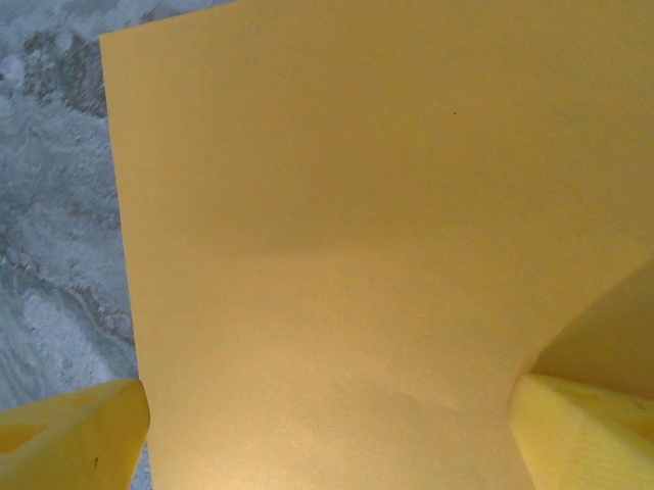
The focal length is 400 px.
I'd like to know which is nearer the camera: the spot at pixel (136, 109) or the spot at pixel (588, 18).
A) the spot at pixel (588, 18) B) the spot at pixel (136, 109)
A
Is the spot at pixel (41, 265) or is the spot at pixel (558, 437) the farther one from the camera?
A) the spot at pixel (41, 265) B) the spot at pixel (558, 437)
A
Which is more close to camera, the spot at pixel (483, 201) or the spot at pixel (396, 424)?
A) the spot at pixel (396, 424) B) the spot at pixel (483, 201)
B
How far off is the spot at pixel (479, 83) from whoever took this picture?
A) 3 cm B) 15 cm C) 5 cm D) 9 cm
D
